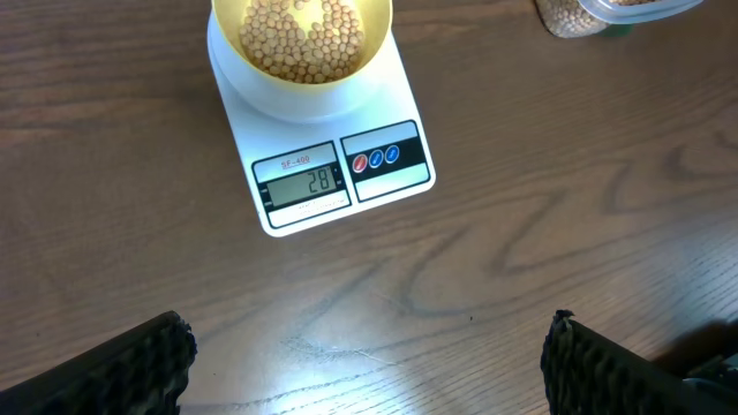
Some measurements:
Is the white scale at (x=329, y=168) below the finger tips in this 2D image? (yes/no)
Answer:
No.
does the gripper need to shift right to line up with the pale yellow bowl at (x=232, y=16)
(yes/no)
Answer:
No.
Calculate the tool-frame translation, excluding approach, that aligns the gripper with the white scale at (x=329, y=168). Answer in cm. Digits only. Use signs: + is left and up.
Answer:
[+3.5, -3.4]
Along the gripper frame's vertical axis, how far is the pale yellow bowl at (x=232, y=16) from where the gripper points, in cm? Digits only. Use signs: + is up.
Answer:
+7.8
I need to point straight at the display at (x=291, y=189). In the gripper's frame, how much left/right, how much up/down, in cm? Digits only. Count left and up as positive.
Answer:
[+6.4, -4.6]
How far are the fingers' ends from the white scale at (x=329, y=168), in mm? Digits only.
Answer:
224
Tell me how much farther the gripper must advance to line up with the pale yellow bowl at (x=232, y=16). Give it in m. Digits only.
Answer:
0.222
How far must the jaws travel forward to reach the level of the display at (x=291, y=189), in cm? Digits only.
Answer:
20.4
